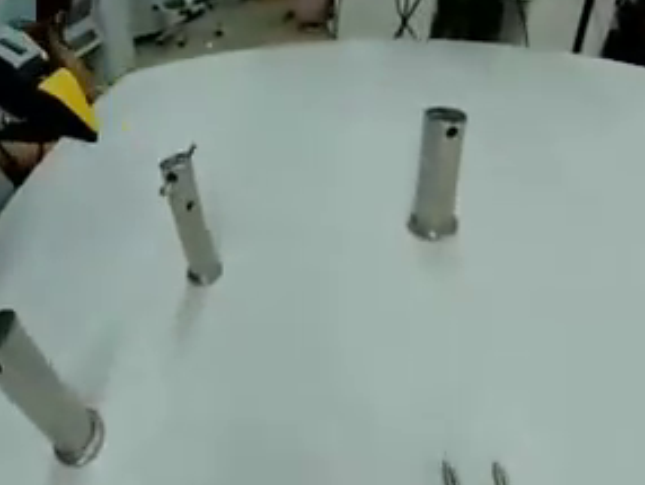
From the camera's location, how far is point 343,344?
0.19m

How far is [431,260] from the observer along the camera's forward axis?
0.737 ft

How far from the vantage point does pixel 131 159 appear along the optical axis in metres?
0.35

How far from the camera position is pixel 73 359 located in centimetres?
19.9

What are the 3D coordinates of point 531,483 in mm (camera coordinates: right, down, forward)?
(67, 79, 132)

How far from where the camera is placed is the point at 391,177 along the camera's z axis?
0.945 feet

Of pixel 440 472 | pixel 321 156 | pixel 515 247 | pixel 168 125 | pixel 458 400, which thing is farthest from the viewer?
pixel 168 125

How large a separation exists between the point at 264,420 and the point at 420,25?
2156 millimetres

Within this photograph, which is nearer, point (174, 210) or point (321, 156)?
point (174, 210)

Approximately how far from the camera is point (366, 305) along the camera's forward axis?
205 mm

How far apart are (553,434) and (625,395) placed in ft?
0.13

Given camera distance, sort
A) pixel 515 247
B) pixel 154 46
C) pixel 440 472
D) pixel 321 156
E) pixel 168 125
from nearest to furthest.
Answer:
pixel 440 472, pixel 515 247, pixel 321 156, pixel 168 125, pixel 154 46

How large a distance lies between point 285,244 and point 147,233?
0.288 ft

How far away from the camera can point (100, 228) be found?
0.28 metres

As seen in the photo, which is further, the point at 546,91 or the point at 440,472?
the point at 546,91

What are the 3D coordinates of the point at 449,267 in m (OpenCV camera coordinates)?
(0.060, 0.011, 0.220)

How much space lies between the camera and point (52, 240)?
28.3 cm

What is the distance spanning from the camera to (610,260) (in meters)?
0.22

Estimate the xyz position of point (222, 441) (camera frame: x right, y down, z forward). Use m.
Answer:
(-0.039, 0.068, 0.160)

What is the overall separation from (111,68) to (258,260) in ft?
11.38

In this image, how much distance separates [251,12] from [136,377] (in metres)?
4.98

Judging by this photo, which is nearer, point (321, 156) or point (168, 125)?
point (321, 156)

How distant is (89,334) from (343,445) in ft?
0.45
